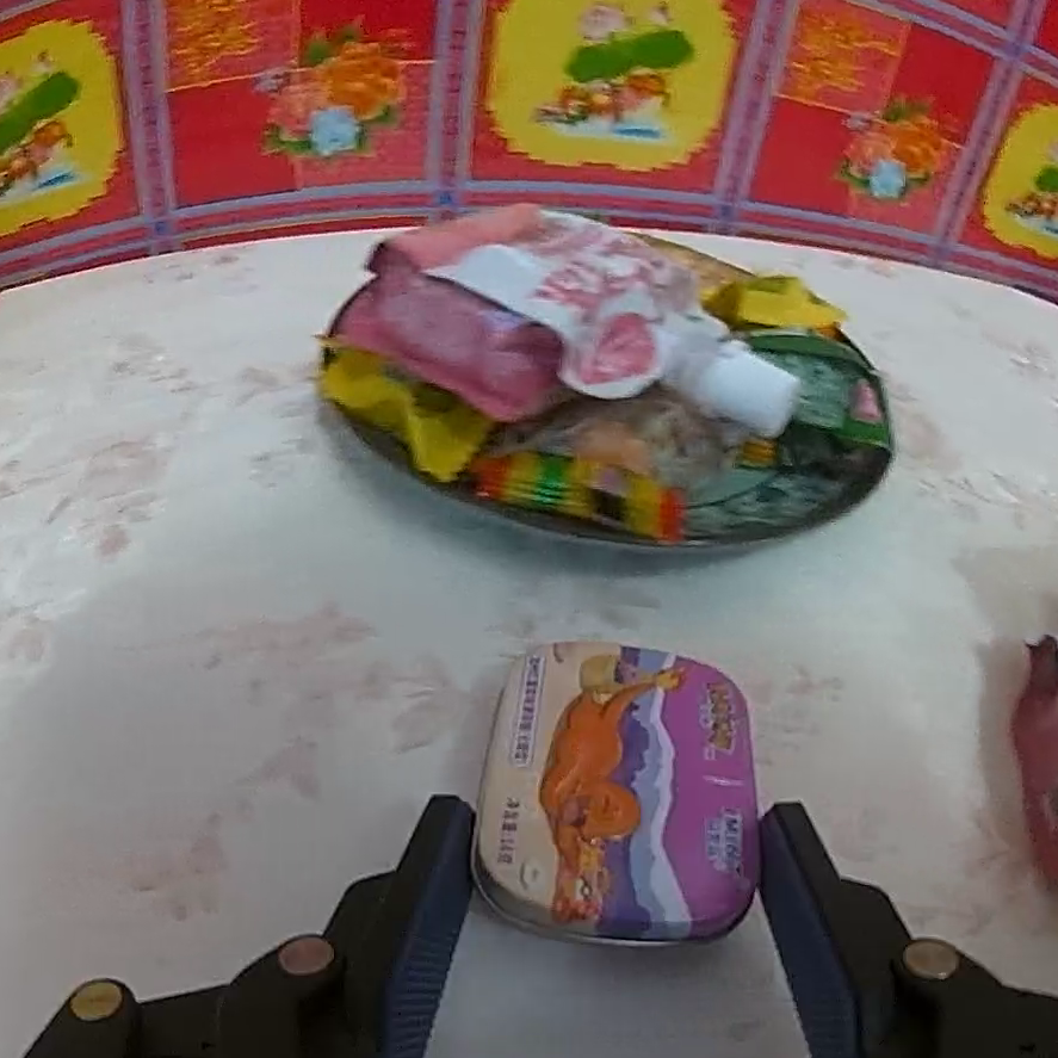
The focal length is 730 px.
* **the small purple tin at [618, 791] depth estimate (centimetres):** 12
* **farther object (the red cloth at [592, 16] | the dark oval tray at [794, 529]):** red cloth
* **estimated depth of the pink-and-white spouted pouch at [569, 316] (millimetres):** 134
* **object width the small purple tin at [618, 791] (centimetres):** 5
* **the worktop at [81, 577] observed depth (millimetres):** 151
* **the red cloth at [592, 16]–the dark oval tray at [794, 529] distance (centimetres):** 27
